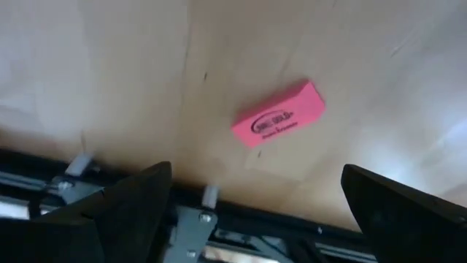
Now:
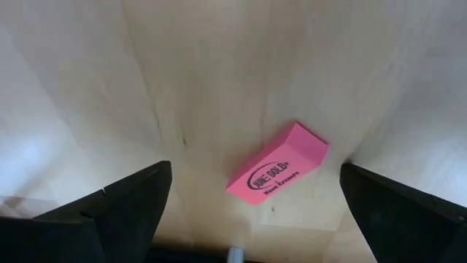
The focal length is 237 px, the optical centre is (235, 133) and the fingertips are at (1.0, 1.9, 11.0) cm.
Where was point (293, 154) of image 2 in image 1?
[299, 107]
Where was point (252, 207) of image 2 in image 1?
[241, 151]
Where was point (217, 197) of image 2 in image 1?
[214, 136]
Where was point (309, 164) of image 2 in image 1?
[310, 117]
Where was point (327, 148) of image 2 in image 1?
[325, 106]
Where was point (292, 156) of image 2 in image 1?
[298, 108]
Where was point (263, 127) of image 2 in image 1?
[281, 80]
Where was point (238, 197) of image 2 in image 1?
[237, 138]
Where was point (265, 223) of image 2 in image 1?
[247, 167]
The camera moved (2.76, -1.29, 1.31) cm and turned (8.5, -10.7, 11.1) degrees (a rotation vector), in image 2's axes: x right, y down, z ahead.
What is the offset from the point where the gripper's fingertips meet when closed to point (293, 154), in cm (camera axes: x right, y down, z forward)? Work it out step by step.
Same point in image 1: (299, 107)
Lens distortion: small
Without the rotation = (299, 107) rotated by (-8.5, 10.7, -11.1) degrees = (345, 125)
Parallax in x = 345 − 293 = 52 px
Pixels from centre = 345 − 235 = 110 px
Depth = (focal length × move right − pixels from centre × move ahead) ÷ parallax = (237 × 2.76 − 110 × 1.31) ÷ 52 = (654.12 − 144.1) ÷ 52 = 510.02 ÷ 52 = 9.8 cm
Right of the camera = (x − centre x) × depth ÷ focal length = (293 − 235) × 9.8 ÷ 237 = 2.4 cm
Down from the camera = (y − centre y) × depth ÷ focal length = (154 − 133) × 9.8 ÷ 237 = 0.9 cm
From the fingertips = (right, down, depth) − fingertips = (2.4, 0.9, 9.8) − (1.0, 1.9, 11.0) = (1.4, -1.0, -1.2) cm
Would the fingertips close on that exact spot? maybe
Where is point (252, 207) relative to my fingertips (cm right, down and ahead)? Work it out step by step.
Same point in image 1: (241, 151)
Lens distortion: small
Without the rotation = (241, 151) rotated by (-8.5, 10.7, -11.1) degrees = (294, 182)
Parallax in x = 294 − 252 = 42 px
Pixels from centre = 294 − 235 = 59 px
Depth = (focal length × move right − pixels from centre × move ahead) ÷ parallax = (237 × 2.76 − 59 × 1.31) ÷ 42 = (654.12 − 77.29) ÷ 42 = 576.83 ÷ 42 = 13.7 cm
Right of the camera = (x − centre x) × depth ÷ focal length = (252 − 235) × 13.7 ÷ 237 = 1.0 cm
Down from the camera = (y − centre y) × depth ÷ focal length = (207 − 133) × 13.7 ÷ 237 = 4.3 cm
From the fingertips = (right, down, depth) − fingertips = (1.0, 4.3, 13.7) − (1.0, 1.9, 11.0) = (0.0, 2.4, 2.7) cm
Would the fingertips close on that exact spot? no
